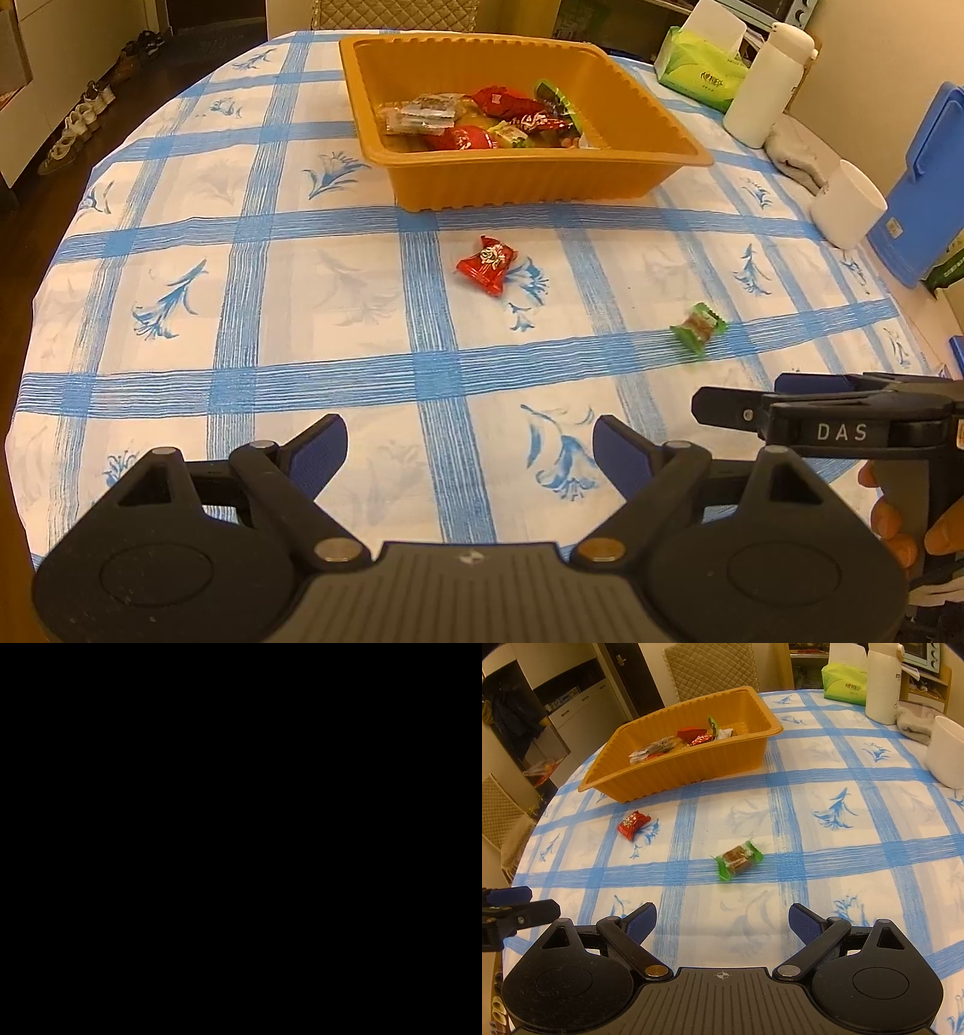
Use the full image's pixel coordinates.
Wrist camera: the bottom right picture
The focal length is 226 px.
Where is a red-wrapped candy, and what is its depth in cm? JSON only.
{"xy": [632, 825], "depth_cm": 26.2}
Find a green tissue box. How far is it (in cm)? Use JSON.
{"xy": [845, 683], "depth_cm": 32.9}
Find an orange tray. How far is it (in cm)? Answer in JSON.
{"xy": [692, 769], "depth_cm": 27.1}
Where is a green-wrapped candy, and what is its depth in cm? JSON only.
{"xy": [738, 859], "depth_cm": 19.9}
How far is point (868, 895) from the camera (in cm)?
16.3
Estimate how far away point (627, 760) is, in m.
0.367
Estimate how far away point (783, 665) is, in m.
0.766
